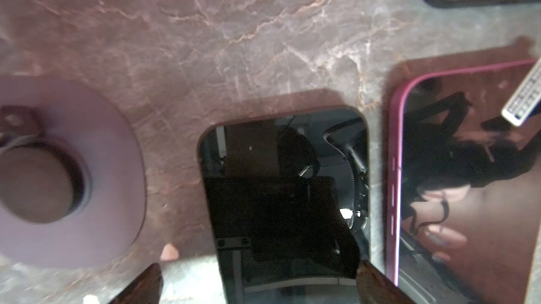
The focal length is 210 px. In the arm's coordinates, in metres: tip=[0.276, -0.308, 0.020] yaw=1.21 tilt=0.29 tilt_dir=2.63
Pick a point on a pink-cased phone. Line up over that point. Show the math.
Pink-cased phone: pixel (399, 99)
Spot straight below the gripper: (257, 263)
Error right in the picture ~ 0.058 m
Error up in the picture ~ 0.073 m
Picture right, in the arm's axes = (cos(yaw), sin(yaw)) = (cos(1.21), sin(1.21)) = (0.353, 0.936)
Picture up, in the arm's axes = (-sin(yaw), cos(yaw)) = (-0.936, 0.353)
Move = error right * picture right + error up * picture up = 0.058 * (0.353, 0.936) + 0.073 * (-0.936, 0.353) = (-0.048, 0.080) m
Target = tip + move = (0.276, -0.308) + (-0.048, 0.080) = (0.228, -0.228) m
Length of the move = sqrt((-0.048)**2 + 0.080**2) = 0.093 m
Lined up before the move (within 0.02 m)? 0.093 >= 0.02, so no
